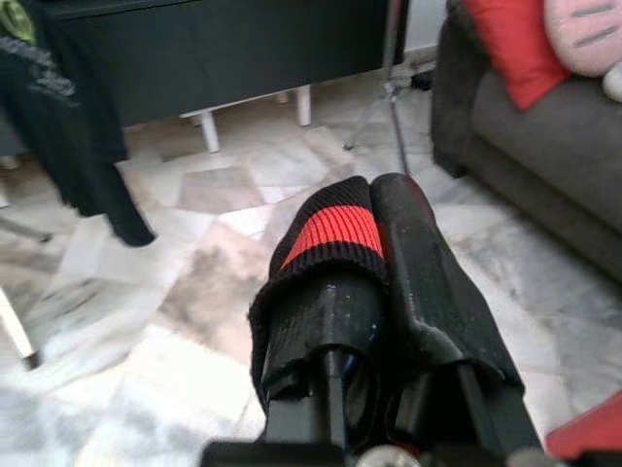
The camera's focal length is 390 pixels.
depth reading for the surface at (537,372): 836 millimetres.
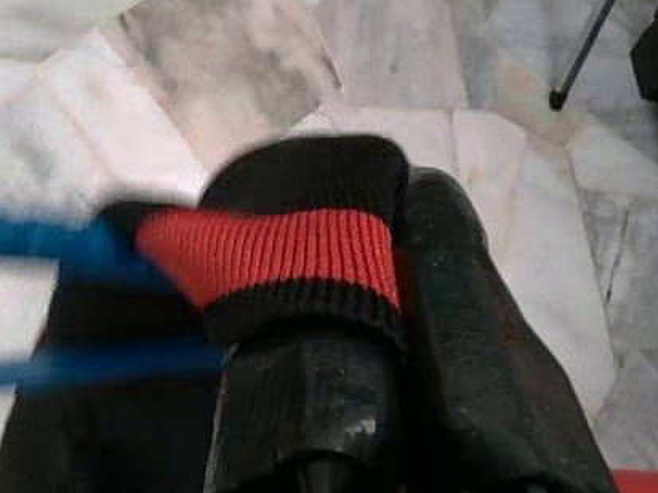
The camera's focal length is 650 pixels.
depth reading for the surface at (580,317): 1048 millimetres.
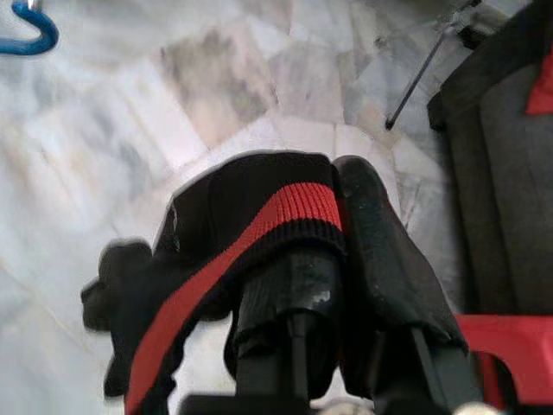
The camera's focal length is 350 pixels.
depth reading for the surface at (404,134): 1259 millimetres.
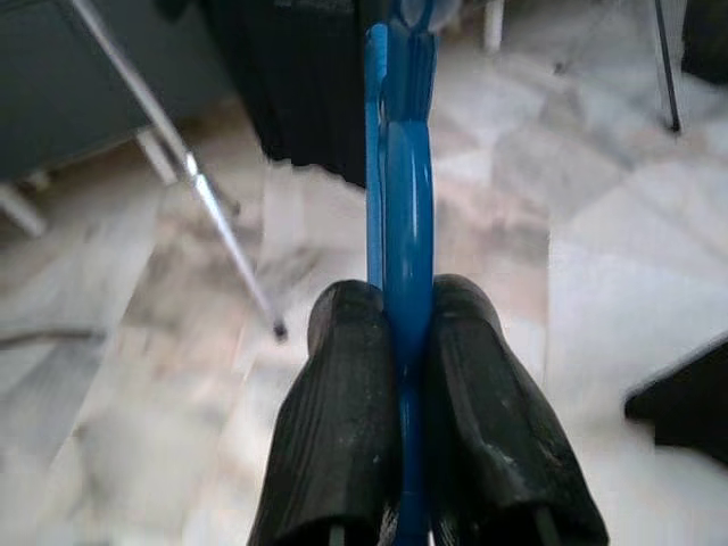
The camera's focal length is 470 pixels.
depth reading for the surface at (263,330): 944 millimetres.
